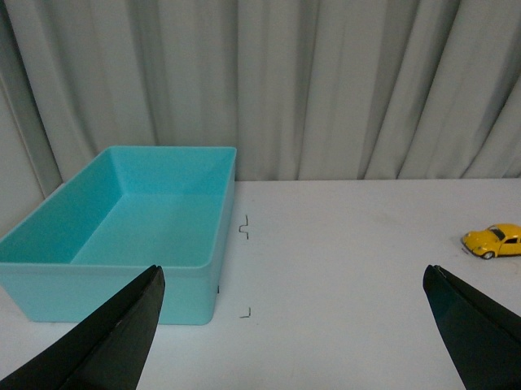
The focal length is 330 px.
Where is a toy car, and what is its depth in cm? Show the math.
Pixel: (494, 240)
Edge pixels: (490, 227), (493, 256)
Span in the image = √((493 − 490)² + (256 − 227)²) = 29 px
Actual span ≈ 4.4 cm
Distance = focal length × actual span ÷ span in the image = 330 × 4.4 ÷ 29 = 50.1 cm
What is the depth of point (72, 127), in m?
0.57
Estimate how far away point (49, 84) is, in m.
0.53
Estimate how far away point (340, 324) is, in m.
0.38
